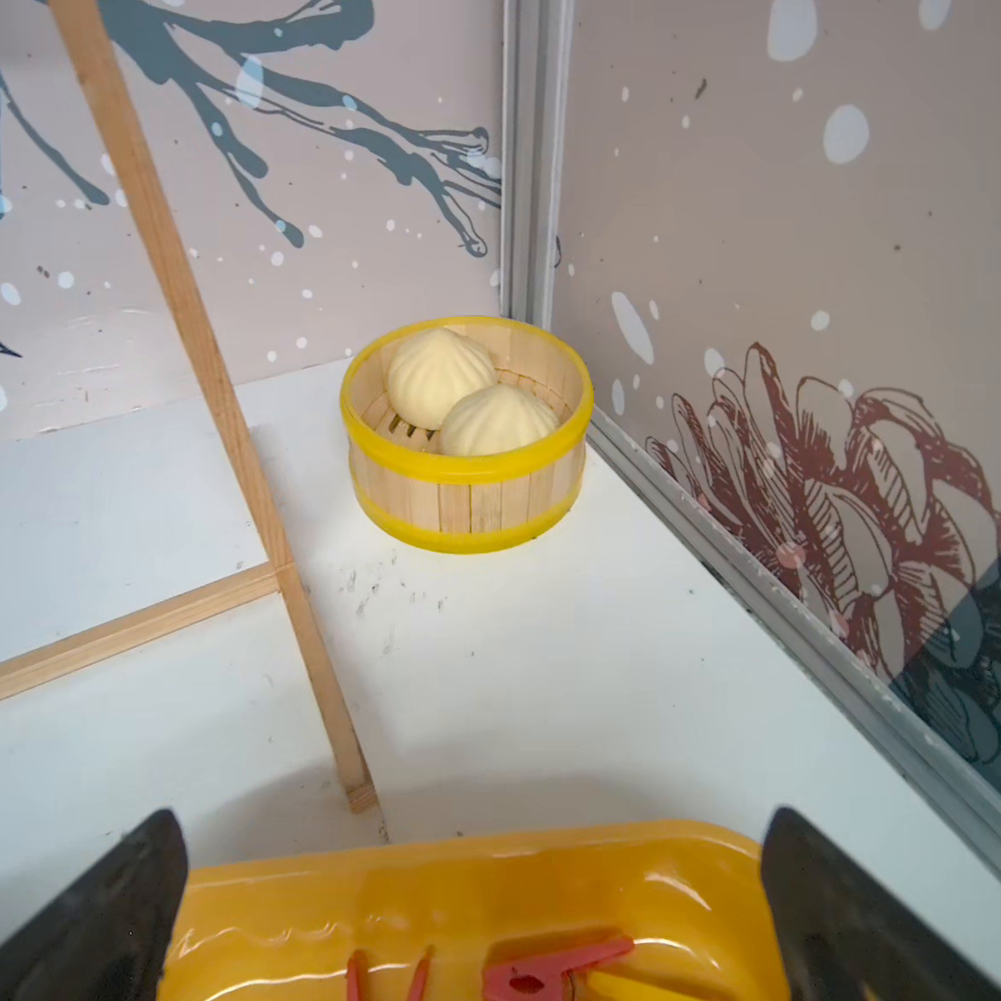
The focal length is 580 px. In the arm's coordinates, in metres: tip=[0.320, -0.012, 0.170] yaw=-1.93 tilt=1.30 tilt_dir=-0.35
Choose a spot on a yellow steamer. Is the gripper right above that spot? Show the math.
Yellow steamer: pixel (466, 444)
Going straight down, the gripper lands: below the image
Gap right in the image ≈ -0.004 m
Gap up in the image ≈ 0.236 m
Image right, in the arm's axes = (cos(yaw), sin(yaw)) = (cos(-1.93), sin(-1.93)) = (-0.352, -0.936)
Image up, in the arm's axes = (-sin(yaw), cos(yaw)) = (0.936, -0.352)
Move = gap right × image right + gap up × image up = -0.004 × (-0.352, -0.936) + 0.236 × (0.936, -0.352) = (0.222, -0.079) m
Goal = tip + move = (0.320, -0.012) + (0.222, -0.079) = (0.542, -0.091) m
Length of the move = √(0.222² + (-0.079)²) = 0.236 m
Lined up (within 0.02 m)? 0.236 ≥ 0.02, so no
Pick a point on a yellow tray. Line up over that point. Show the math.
Yellow tray: pixel (443, 883)
Going straight down, the gripper lands: below the image
Gap right in the image ≈ -0.009 m
Gap up in the image ≈ 0.028 m
Image right, in the arm's axes = (cos(yaw), sin(yaw)) = (cos(-1.93), sin(-1.93)) = (-0.352, -0.936)
Image up, in the arm's axes = (-sin(yaw), cos(yaw)) = (0.936, -0.352)
Move = gap right × image right + gap up × image up = -0.009 × (-0.352, -0.936) + 0.028 × (0.936, -0.352) = (0.029, -0.001) m
Goal = tip + move = (0.320, -0.012) + (0.029, -0.001) = (0.349, -0.013) m
Length of the move = √(0.029² + (-0.001)²) = 0.029 m
Lined up before the move (within 0.02 m)? 0.029 ≥ 0.02, so no
